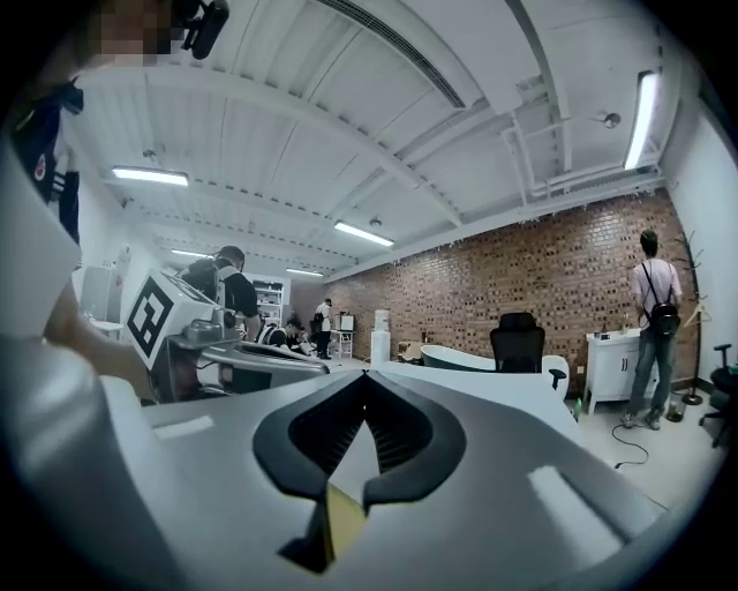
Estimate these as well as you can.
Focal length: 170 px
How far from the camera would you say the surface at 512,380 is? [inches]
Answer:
12.3 inches
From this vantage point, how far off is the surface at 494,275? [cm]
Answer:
234.9 centimeters
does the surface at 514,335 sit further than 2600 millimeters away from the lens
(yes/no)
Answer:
No
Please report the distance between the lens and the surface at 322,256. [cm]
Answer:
485.6 centimeters
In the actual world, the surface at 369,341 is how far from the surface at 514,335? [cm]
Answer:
360.0 centimeters
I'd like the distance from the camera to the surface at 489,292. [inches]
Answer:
94.0 inches
